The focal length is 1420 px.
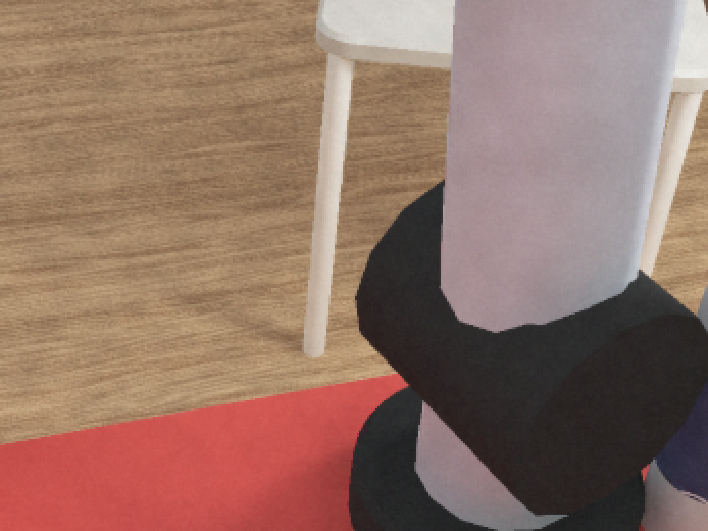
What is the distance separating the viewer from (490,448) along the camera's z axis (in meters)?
0.592

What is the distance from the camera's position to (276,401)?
0.764m

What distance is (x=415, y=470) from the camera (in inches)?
26.93

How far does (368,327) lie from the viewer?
655 mm

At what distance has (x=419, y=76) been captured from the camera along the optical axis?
7.778 feet
